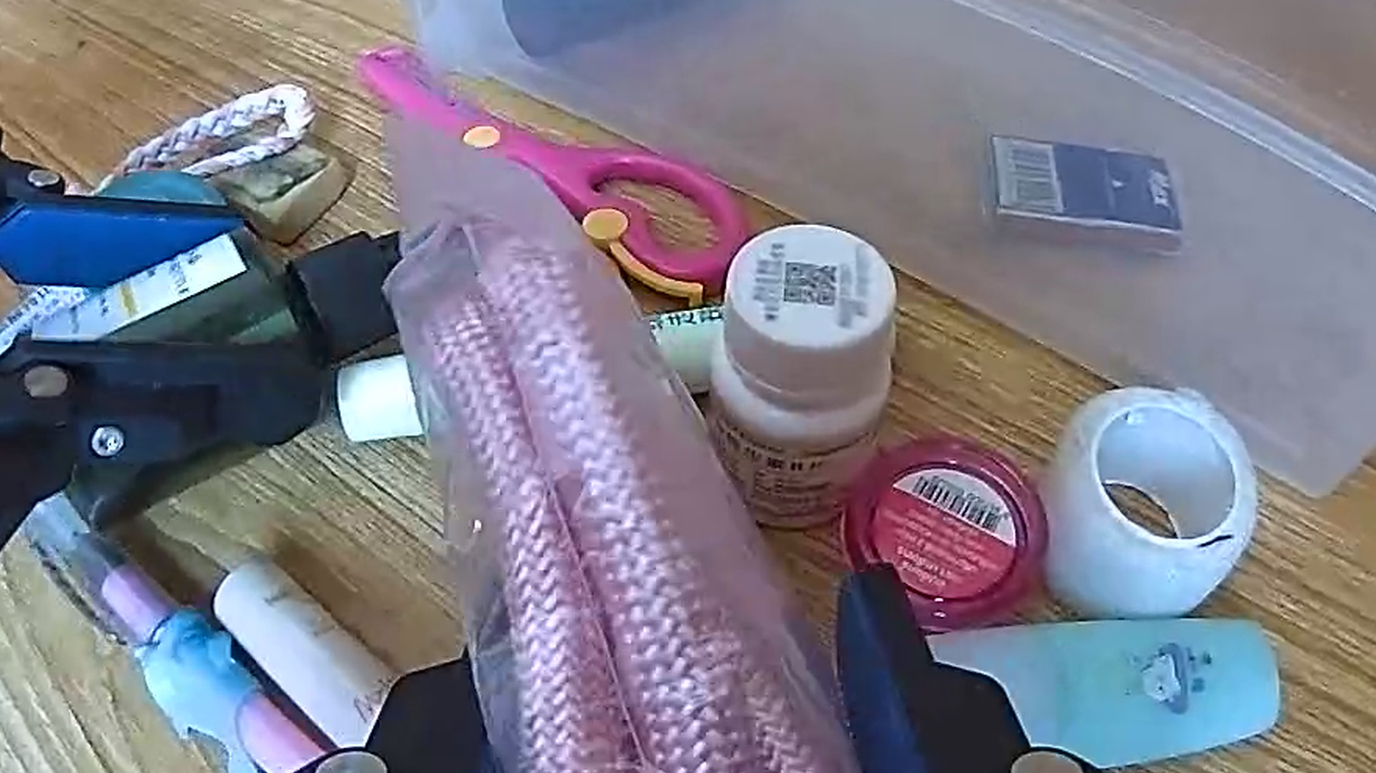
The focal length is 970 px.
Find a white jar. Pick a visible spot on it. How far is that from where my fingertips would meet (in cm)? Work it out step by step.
Where the fingertips would meet: at (695, 622), depth ≈ 12.9 cm
White jar: at (803, 367), depth ≈ 13.8 cm
Ahead = object depth − fingertip depth = 13.8 − 12.9 = 0.9 cm
Right of the fingertips ≈ 1.6 cm
Down from the fingertips ≈ -3.5 cm
Straight-line distance = √(ahead² + right² + down²) = √(0.9² + 1.6² + (-3.5)²) = 4.0 cm
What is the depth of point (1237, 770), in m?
0.136
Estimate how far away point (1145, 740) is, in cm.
13.3
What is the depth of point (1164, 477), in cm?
16.4
